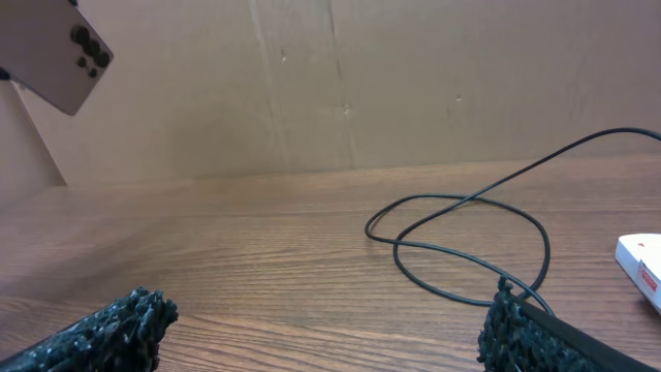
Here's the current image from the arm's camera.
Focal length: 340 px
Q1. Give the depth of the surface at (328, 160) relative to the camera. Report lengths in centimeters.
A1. 66.5 cm.

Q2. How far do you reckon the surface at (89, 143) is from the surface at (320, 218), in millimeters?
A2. 684 mm.

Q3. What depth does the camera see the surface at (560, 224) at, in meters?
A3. 0.393 m.

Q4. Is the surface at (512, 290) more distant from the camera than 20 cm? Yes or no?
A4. Yes.

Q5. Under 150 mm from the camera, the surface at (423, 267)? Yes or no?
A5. No.

